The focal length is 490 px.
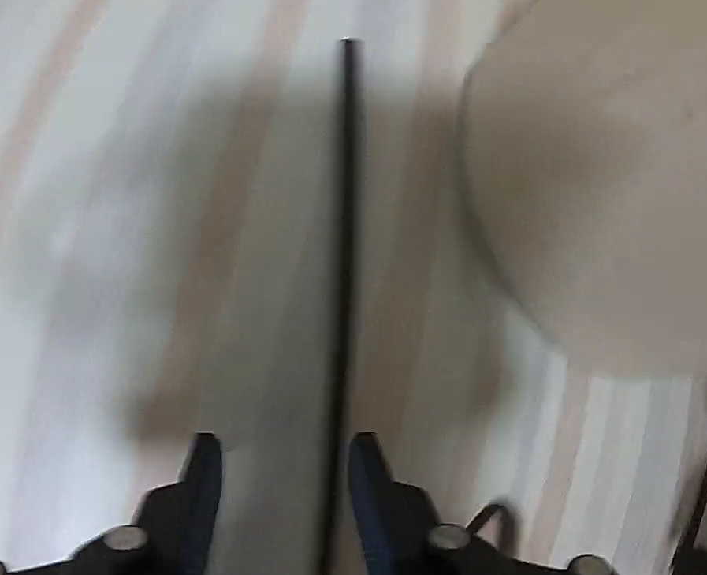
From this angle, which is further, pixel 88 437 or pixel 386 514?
pixel 88 437

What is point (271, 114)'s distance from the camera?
0.152 meters

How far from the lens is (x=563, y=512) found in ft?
0.526

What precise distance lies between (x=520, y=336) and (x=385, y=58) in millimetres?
113

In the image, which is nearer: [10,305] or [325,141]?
[10,305]

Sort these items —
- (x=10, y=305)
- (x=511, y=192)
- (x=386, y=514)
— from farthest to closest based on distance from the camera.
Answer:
(x=511, y=192)
(x=10, y=305)
(x=386, y=514)

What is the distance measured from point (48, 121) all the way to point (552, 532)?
0.233m

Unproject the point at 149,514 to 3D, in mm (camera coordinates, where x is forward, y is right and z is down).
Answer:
(79, -38, 44)

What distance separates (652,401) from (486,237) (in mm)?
115

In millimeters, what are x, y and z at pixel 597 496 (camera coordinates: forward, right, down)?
(170, 105, 84)

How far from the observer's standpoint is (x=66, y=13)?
0.139 metres

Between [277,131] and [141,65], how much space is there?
55 millimetres

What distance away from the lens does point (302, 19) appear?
0.535 ft

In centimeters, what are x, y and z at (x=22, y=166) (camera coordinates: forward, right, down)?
(12.6, -10.5, -4.2)

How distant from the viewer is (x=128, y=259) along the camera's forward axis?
13.1cm

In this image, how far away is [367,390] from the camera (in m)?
0.145

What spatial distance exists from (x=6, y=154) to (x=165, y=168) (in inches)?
2.25

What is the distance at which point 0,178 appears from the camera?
12.3cm

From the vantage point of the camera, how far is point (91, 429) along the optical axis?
0.119 m

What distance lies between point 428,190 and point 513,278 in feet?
0.136

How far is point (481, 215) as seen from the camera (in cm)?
16.3

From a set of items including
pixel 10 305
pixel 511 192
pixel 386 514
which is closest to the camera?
pixel 386 514

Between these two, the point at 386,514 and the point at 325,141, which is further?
the point at 325,141
